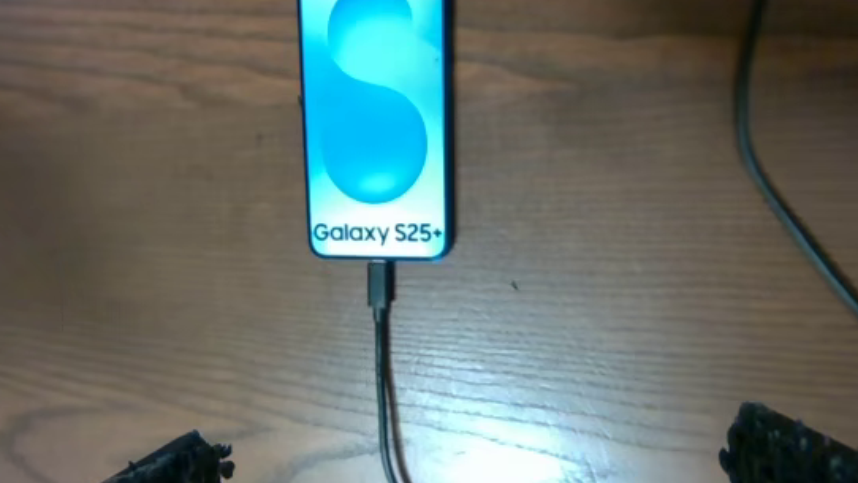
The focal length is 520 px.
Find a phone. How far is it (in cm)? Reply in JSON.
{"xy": [374, 37], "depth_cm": 23.3}
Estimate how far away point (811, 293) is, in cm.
21.1
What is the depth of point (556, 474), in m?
0.251
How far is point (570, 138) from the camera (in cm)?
22.8
